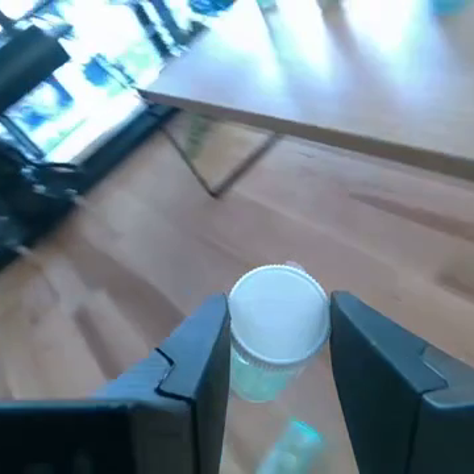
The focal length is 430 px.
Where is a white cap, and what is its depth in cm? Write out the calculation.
Position in the image: (278, 302)
Endpoints: (275, 265), (283, 363)
Size in the image = sqrt((283 - 275)^2 + (363 - 265)^2) = 98 px
Actual size ≈ 2.5 cm
Depth = focal length * actual size / size in the image = 430 * 2.5 / 98 = 11.0 cm
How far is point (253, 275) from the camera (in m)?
0.109
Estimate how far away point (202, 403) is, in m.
0.064
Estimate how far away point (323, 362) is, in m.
0.297
